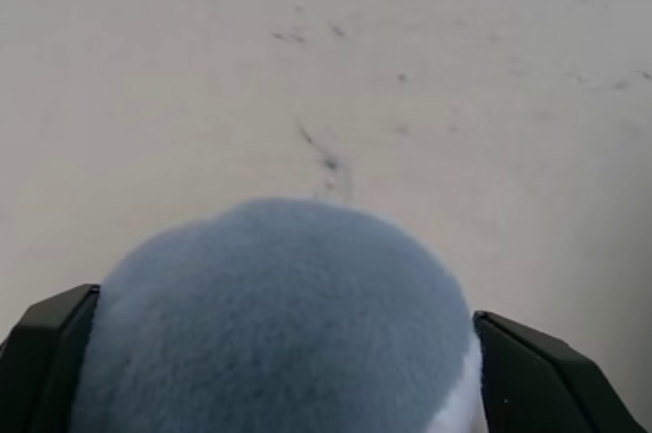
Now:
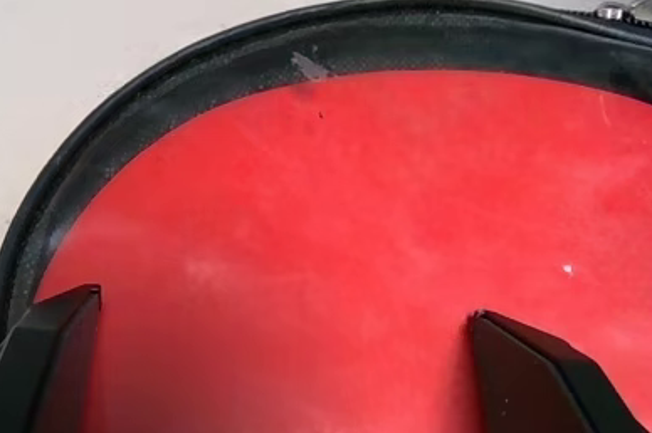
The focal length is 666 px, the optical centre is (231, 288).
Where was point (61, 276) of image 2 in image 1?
out of view
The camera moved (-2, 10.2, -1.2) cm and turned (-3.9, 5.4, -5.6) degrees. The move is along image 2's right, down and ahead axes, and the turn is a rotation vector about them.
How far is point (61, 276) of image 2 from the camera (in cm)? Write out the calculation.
In image 1: out of view, so can't triangulate
Depth by eye ≈ 13.0 cm
